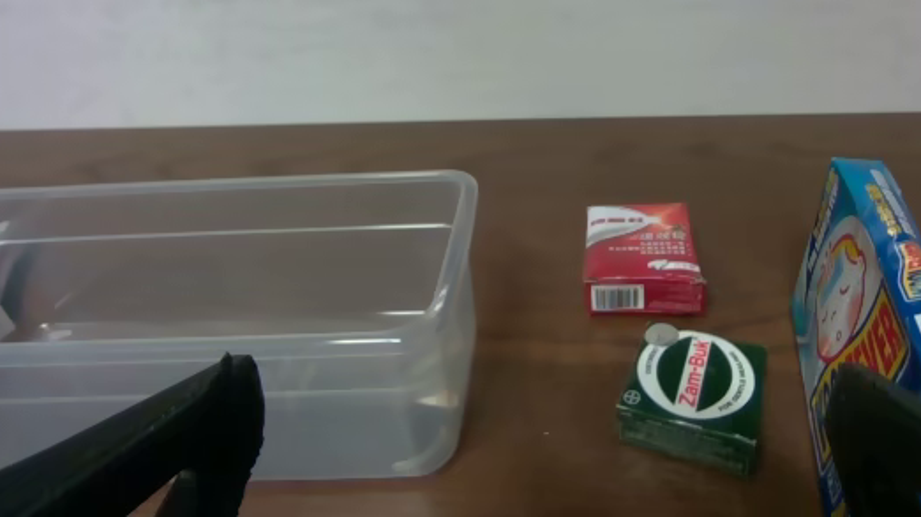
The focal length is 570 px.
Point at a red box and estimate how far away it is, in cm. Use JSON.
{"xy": [644, 279], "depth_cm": 33.0}
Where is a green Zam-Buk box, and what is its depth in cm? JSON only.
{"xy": [687, 410], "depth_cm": 25.8}
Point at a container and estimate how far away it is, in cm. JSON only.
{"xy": [295, 270], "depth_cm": 35.3}
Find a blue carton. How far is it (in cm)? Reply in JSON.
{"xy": [879, 316], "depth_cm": 22.0}
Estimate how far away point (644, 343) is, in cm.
29.6
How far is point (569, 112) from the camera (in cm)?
60.9
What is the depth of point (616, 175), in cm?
50.2
